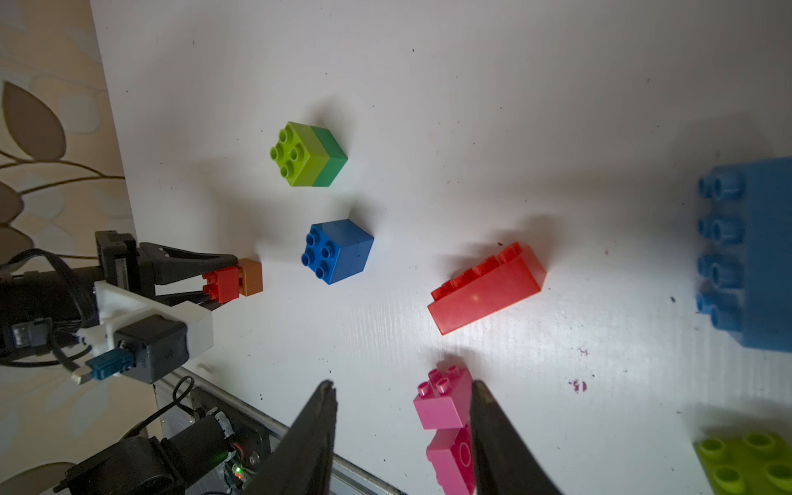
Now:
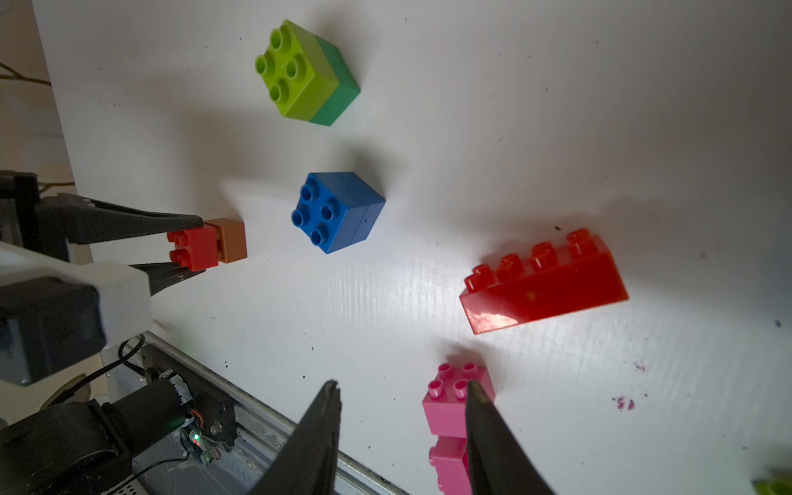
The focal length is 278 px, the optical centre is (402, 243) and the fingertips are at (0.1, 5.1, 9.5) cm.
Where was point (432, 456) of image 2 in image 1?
[428, 452]
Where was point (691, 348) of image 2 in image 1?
[617, 329]
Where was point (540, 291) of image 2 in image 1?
[481, 292]
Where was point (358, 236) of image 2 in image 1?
[354, 268]
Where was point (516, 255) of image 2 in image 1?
[471, 269]
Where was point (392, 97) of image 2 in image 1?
[371, 160]
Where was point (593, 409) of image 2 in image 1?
[556, 395]
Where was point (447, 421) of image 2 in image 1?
[434, 415]
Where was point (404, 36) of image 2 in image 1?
[373, 117]
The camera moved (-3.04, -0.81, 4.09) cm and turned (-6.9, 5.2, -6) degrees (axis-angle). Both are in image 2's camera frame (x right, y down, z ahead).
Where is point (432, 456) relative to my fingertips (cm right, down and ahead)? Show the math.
In image 1: (428, 452)
Lens distortion: small
Without the rotation = (428, 452) rotated by (6.9, -5.2, 6) degrees = (383, 404)
Shift in y = 404 − 456 = -52 px
Pixels from centre = 404 − 243 = 161 px
Depth = (focal length × move down − pixels from centre × move ahead) ÷ shift = (278 × (-0.81) − 161 × 4.09) ÷ (-52) = (-225.18 − 658.49) ÷ (-52) = -883.67 ÷ (-52) = 17.0 cm
Right of the camera ≈ 1.8 cm
Down from the camera ≈ 12.2 cm
Offset = (right, down, depth) − fingertips = (1.8, 12.2, 17.0) − (0.1, 5.1, 9.5) = (1.7, 7.1, 7.5) cm
Would the fingertips close on that exact spot? no
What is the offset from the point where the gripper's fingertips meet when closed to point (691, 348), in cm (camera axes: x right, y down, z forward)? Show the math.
In image 1: (617, 329)
Lens distortion: small
Without the rotation = (617, 329) rotated by (6.9, -5.2, 6) degrees = (566, 308)
Shift in x = 566 − 691 = -125 px
Pixels from centre = 566 − 402 = 164 px
Depth = (focal length × move right − pixels from centre × move ahead) ÷ shift = (278 × (-3.04) − 164 × 4.09) ÷ (-125) = (-845.12 − 670.76) ÷ (-125) = -1515.88 ÷ (-125) = 12.1 cm
Right of the camera ≈ 12.6 cm
Down from the camera ≈ 4.4 cm
Offset = (right, down, depth) − fingertips = (12.6, 4.4, 12.1) − (0.1, 5.1, 9.5) = (12.5, -0.7, 2.6) cm
Would the fingertips close on that exact spot? no
